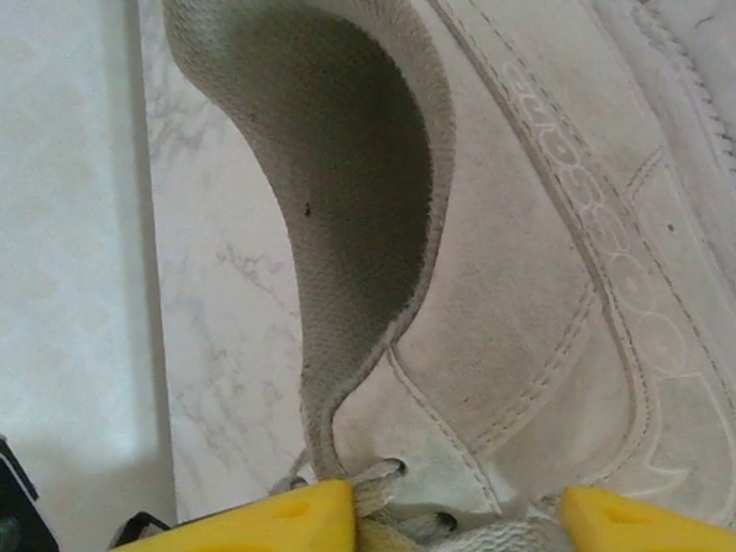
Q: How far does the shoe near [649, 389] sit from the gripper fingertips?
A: 0.039 metres.
